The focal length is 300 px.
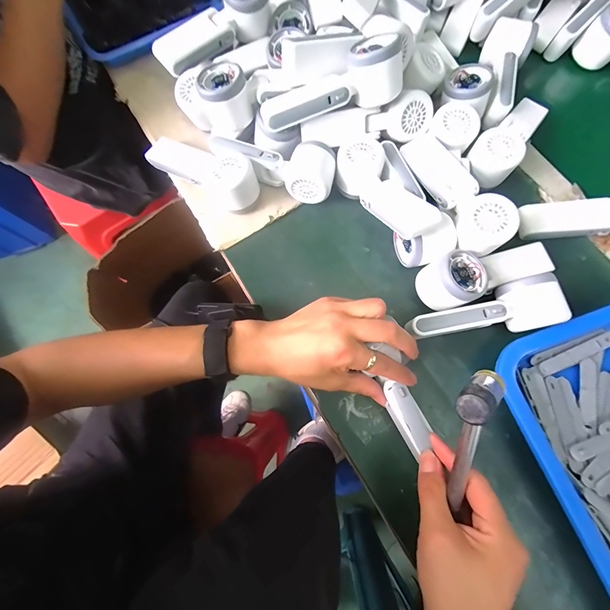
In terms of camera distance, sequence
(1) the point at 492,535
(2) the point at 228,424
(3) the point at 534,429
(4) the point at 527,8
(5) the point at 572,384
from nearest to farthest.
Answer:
(1) the point at 492,535, (3) the point at 534,429, (5) the point at 572,384, (4) the point at 527,8, (2) the point at 228,424

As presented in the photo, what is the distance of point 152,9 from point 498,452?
84.9 centimetres

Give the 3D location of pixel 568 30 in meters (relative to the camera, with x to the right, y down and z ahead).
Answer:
(0.389, -0.406, 0.436)

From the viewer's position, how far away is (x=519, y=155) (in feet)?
1.182

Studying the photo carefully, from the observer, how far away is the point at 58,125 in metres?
0.468

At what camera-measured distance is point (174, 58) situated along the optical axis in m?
0.382

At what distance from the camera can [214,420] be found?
701 millimetres

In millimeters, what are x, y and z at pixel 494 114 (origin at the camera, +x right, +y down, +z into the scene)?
(256, -257, 399)

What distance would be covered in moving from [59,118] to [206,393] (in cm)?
53.1

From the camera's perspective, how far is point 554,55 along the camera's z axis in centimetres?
46.2

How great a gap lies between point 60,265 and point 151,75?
130.9 cm

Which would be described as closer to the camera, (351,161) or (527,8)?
(351,161)

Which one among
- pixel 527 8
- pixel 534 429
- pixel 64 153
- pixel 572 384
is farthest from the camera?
pixel 64 153

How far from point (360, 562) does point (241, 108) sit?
40.32 inches

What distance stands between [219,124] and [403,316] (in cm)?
36.6

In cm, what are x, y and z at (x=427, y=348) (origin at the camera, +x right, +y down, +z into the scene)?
(14.8, 5.2, 35.4)

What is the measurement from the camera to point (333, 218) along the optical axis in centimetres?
40.3

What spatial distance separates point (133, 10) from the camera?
49.0 cm

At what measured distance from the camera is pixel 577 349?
0.336 m

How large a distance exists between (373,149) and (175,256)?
855 millimetres

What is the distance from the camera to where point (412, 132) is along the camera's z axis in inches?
15.19

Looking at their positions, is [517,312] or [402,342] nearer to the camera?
[402,342]

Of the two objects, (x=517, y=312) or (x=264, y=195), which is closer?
(x=517, y=312)
